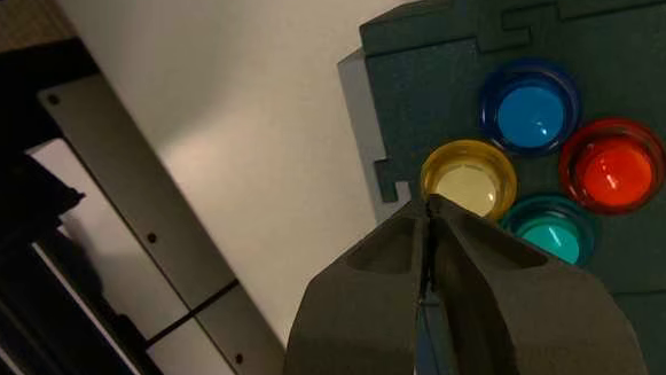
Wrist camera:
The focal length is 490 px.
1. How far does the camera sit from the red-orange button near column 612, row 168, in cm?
around 14.8 centimetres
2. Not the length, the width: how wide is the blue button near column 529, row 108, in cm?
around 3.1 centimetres
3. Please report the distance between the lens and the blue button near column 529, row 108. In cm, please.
around 14.8 centimetres
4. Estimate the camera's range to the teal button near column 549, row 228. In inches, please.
around 6.3 inches
